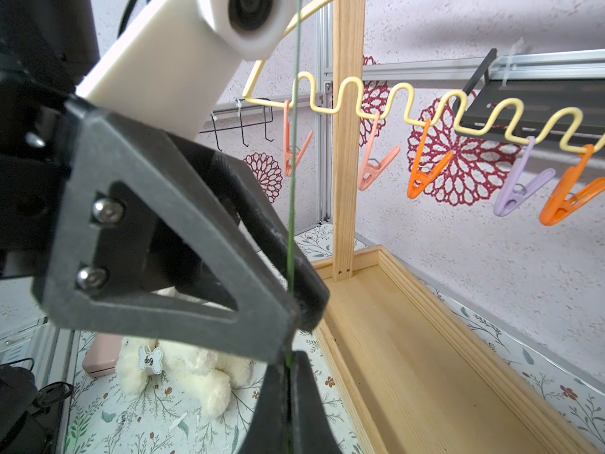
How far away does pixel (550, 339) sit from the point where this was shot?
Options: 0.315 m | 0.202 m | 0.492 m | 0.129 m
0.492 m
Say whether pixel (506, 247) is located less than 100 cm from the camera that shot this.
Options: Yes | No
Yes
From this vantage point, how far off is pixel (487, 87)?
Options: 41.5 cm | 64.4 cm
41.5 cm
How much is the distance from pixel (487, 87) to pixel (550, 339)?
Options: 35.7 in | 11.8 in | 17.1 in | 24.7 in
17.1 in
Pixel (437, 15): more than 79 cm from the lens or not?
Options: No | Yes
No
